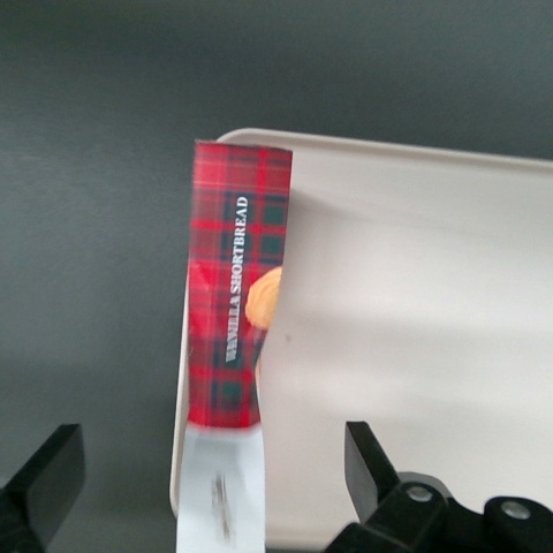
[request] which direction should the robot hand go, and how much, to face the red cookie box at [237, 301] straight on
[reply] right 0.010 metres; up 0.039 metres
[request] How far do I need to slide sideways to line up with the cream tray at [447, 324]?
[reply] right 0.149 metres
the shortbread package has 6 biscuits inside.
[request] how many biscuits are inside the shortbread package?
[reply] 6 biscuits
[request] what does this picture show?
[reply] it shows a gripper's view of a tartan shortbread package lying across the edge of a light-coloured tray.
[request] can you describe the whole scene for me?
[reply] a red tartan vanilla shortbread package with a pale lower end lies over the left side of a cream tray. the tray sits on a plain dark grey surface. two black gripper fingers poke in at the bottom of the view.
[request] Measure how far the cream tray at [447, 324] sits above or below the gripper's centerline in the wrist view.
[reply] up 0.002 metres
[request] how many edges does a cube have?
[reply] a cube has 12 edges.
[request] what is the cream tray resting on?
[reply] it's resting on a dark grey surface.
